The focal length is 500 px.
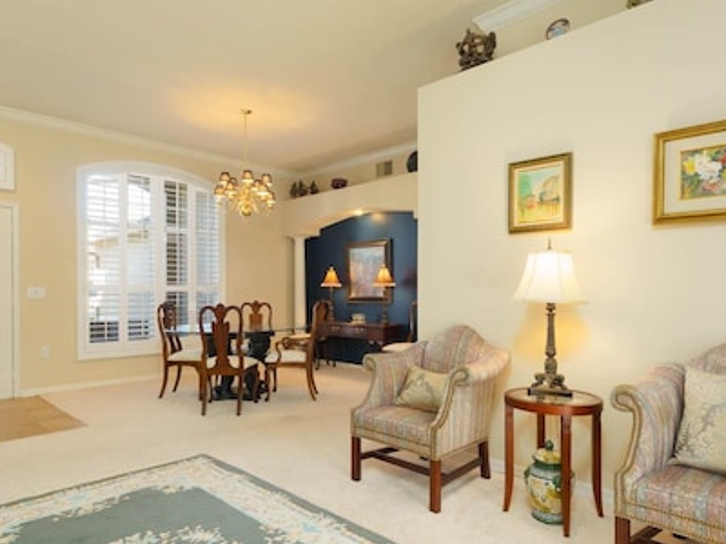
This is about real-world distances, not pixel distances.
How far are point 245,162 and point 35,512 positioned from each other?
18.9 feet

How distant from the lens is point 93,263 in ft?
19.9

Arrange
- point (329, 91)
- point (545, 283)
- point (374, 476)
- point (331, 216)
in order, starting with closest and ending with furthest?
point (545, 283) → point (374, 476) → point (329, 91) → point (331, 216)

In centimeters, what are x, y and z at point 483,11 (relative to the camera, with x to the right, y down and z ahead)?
(84, -181, 366)

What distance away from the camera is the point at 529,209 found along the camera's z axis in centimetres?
317

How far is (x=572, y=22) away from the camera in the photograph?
337 cm

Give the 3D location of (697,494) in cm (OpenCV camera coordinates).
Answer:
(122, 82, 183)

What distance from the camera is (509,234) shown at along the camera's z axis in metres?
3.28

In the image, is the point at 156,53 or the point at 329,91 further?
the point at 329,91

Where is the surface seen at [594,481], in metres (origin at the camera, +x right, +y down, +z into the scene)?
(1.22, 1.12, 2.64)

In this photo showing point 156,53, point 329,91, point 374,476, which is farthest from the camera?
point 329,91

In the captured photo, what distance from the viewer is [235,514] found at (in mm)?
2530

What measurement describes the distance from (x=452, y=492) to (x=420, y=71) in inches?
140

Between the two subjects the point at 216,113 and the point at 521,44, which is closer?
the point at 521,44

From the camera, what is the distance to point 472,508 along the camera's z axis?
2653 millimetres

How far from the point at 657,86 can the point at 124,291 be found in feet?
19.4

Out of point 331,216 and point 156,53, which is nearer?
point 156,53

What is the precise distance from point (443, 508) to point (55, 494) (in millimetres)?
2173

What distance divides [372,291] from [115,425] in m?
4.05

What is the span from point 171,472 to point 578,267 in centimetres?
280

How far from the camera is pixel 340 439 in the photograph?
386 centimetres

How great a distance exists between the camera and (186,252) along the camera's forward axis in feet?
22.7

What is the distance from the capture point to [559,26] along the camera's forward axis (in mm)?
3320
